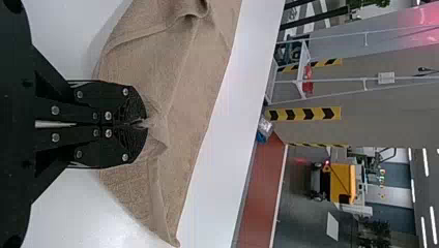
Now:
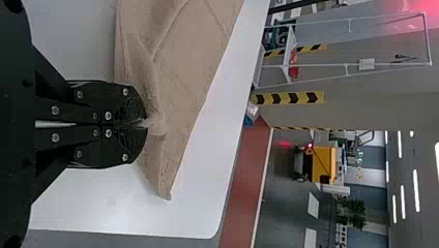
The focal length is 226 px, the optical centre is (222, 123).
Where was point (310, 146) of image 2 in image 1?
[327, 163]
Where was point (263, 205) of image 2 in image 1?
[278, 225]
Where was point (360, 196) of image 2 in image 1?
[384, 217]
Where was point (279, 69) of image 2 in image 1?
[292, 85]
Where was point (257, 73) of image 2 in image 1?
[270, 89]
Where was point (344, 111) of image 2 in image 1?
[363, 127]
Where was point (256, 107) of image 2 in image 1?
[269, 124]
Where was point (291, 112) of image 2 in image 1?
[306, 128]
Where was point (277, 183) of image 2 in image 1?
[293, 202]
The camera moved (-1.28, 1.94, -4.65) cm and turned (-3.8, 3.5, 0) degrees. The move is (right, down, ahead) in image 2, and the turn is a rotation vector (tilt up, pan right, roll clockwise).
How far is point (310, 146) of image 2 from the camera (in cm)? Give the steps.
In image 1: (327, 163)
Lens distortion: small
Without the rotation = (327, 163) rotated by (3.8, -3.5, 0) degrees = (310, 147)
Parallax in y = 147 - 146 = 1 px, too small to triangulate
Estimated depth ≈ 458.4 cm
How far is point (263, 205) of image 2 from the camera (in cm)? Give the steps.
In image 1: (278, 225)
Lens distortion: small
Without the rotation = (278, 225) rotated by (3.8, -3.5, 0) degrees = (262, 206)
Parallax in x = 262 - 263 = -1 px, too small to triangulate
Estimated depth ≈ 319.2 cm
